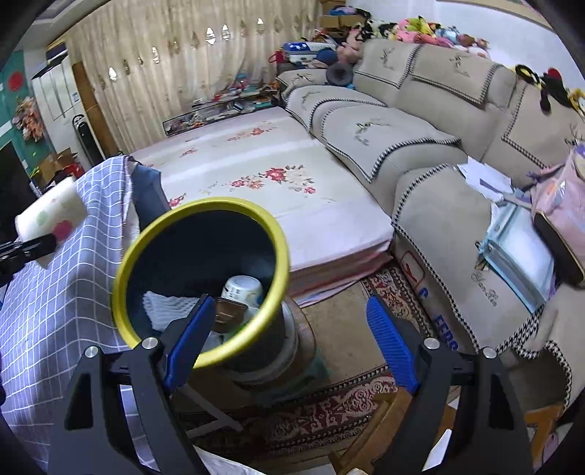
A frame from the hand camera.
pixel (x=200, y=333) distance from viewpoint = 0.09 metres
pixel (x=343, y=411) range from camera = 0.59 metres
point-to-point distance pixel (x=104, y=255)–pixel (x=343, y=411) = 0.80 metres
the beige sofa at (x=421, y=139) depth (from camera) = 0.76 metres
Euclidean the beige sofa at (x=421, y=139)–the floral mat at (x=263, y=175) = 0.81 metres
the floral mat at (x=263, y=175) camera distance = 1.18 metres
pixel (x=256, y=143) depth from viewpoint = 1.49 metres
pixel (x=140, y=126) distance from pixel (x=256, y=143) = 1.79 metres
